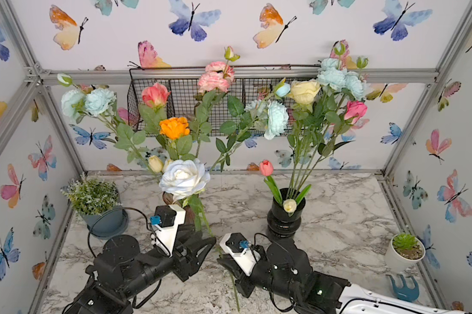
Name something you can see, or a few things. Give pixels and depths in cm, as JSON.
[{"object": "magenta rose flower", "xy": [355, 109], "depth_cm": 78.2}, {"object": "black ribbed vase", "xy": [277, 215], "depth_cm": 93.9}, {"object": "blue plant pot", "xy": [104, 228], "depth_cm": 101.7}, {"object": "orange flower", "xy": [173, 128], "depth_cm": 81.4}, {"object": "green artificial bush plant", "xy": [91, 196], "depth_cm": 93.3}, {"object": "red tulip flower", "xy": [266, 168], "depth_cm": 82.3}]
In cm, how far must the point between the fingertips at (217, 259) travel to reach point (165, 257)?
18.3
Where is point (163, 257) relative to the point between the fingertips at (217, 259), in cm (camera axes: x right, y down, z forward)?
-9.9, -3.2, -15.4
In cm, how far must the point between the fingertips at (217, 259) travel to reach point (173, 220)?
21.7
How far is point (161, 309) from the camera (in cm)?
89.8
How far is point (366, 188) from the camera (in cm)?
118.7
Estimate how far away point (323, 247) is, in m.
1.027
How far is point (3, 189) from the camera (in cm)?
85.6
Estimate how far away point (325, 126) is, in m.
0.875
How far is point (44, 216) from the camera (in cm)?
104.3
